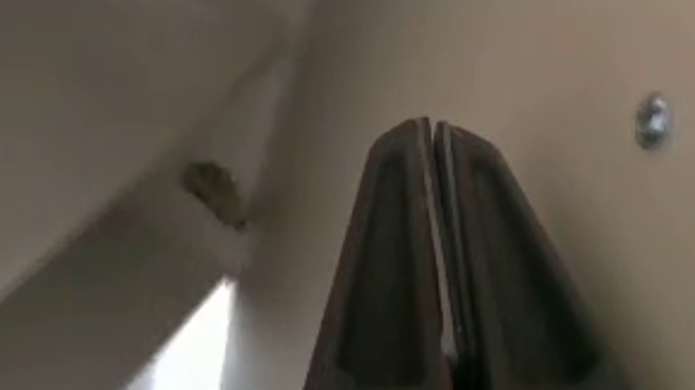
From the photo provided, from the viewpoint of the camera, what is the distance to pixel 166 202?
66.6 centimetres

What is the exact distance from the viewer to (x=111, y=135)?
1.389 feet

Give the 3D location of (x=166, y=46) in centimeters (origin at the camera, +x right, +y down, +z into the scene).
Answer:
(-11.1, -9.1, 48.1)

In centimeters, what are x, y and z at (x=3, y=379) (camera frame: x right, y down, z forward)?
(-26.2, 14.0, 60.3)

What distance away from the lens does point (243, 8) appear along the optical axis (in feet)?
1.69

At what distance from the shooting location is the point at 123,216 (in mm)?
705

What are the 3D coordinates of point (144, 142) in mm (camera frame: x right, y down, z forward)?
(-109, -29, 425)

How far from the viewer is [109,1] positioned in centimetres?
49.1

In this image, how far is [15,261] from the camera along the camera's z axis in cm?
36.0

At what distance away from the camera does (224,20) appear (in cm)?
51.3

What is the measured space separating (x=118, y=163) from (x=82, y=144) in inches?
0.88

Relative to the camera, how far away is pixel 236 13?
514 millimetres

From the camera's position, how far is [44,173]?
0.40 metres
